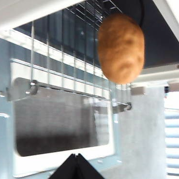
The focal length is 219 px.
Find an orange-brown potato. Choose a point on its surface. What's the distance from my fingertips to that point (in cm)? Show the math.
Where the fingertips would meet: at (77, 169), depth ≈ 12.3 cm
Orange-brown potato: at (121, 47), depth ≈ 26.2 cm
Ahead = object depth - fingertip depth = 26.2 - 12.3 = 13.9 cm
Right of the fingertips ≈ 5.4 cm
Down from the fingertips ≈ -11.1 cm
Total distance = √(ahead² + right² + down²) = √(13.9² + 5.4² + (-11.1)²) = 18.6 cm
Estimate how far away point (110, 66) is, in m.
0.278
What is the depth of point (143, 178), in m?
0.677
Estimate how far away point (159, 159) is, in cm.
82.8
